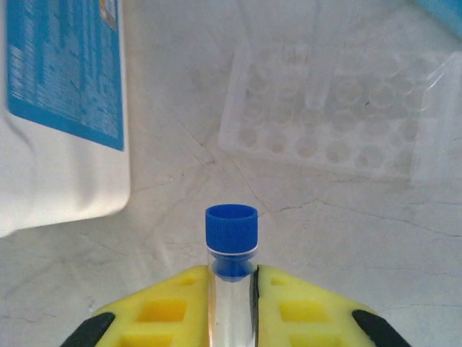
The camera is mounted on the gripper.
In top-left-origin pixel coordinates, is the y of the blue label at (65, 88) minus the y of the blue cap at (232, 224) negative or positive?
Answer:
Negative
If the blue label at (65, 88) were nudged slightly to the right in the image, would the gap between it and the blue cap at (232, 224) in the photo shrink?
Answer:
Yes
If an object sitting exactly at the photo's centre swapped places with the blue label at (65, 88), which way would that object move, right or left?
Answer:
Left
